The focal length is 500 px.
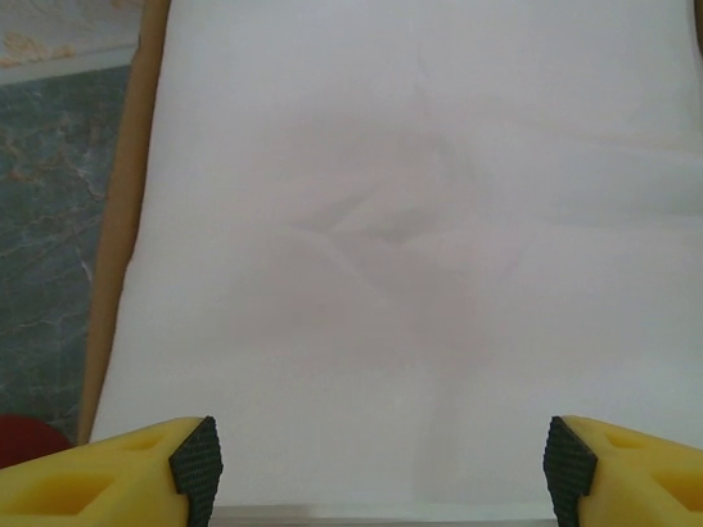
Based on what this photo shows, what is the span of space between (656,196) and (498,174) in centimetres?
5.2

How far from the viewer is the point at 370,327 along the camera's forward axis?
0.16m

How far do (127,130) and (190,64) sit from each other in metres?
0.03

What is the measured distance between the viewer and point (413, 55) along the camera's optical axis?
18.3cm

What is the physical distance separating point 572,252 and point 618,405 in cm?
4.8

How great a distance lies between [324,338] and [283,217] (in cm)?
4.3

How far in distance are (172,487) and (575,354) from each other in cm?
11.7

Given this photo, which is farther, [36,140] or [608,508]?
[36,140]

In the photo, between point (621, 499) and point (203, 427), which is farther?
point (203, 427)

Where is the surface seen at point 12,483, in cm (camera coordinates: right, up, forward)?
(-4.5, -2.9, 7.0)

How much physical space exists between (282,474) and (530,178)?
121 mm

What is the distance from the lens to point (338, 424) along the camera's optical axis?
148 mm

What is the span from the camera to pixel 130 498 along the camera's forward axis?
0.218 ft

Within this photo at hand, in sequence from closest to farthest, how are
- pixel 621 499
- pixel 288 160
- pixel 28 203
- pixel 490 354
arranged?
pixel 621 499 < pixel 490 354 < pixel 288 160 < pixel 28 203

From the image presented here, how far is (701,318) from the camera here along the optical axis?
0.15 metres

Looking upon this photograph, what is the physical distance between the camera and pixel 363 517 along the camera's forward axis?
0.467 feet

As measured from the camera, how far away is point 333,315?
15.8 cm

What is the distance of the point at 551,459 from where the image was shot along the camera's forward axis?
90 mm

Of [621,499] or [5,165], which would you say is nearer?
[621,499]

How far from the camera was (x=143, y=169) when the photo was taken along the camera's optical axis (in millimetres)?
174

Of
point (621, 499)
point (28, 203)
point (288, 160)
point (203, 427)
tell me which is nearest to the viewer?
point (621, 499)

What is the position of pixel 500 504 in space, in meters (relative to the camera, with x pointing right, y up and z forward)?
(0.042, -0.068, 0.141)

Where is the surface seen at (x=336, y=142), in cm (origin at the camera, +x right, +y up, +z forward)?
(-0.5, 4.3, 17.5)
